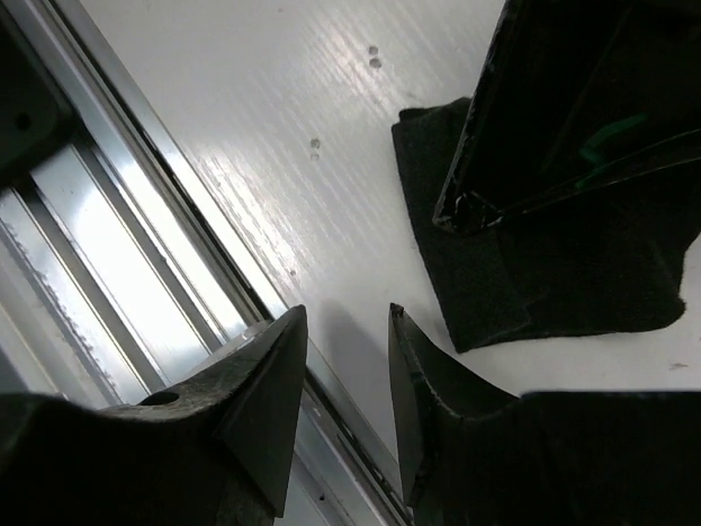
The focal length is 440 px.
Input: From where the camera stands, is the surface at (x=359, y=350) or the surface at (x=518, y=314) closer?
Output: the surface at (x=518, y=314)
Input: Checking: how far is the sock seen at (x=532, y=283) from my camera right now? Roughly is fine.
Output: around 15 centimetres
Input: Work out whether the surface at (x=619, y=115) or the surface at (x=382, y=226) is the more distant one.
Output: the surface at (x=382, y=226)
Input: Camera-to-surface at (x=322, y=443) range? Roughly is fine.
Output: around 17 centimetres
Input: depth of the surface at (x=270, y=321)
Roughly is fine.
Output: around 17 centimetres
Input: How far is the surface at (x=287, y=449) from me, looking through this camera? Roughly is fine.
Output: around 12 centimetres
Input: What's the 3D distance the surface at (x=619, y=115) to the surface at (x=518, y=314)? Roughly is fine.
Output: around 7 centimetres
